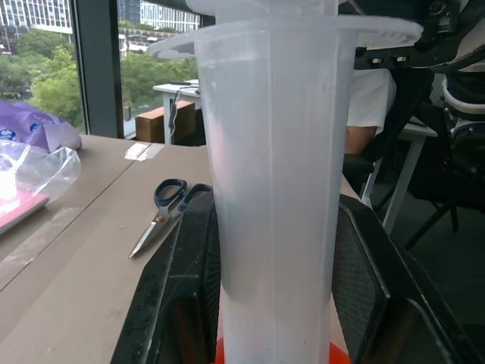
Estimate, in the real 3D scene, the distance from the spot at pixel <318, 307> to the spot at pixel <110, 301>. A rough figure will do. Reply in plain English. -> It's about 22 centimeters.
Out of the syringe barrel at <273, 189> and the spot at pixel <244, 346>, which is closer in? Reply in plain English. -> I'd say the syringe barrel at <273, 189>.
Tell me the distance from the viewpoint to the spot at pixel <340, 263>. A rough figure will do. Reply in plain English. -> It's roughly 8 centimeters from the lens.
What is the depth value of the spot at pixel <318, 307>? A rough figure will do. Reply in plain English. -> About 8 centimeters from the camera.
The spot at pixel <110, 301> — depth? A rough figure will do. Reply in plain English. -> Roughly 25 centimeters.
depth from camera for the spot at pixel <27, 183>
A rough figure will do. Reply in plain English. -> I'd estimate 36 centimeters.
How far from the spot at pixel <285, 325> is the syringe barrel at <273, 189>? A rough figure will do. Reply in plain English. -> Somewhere around 4 centimeters.
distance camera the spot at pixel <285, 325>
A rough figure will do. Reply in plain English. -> It's roughly 8 centimeters from the lens.
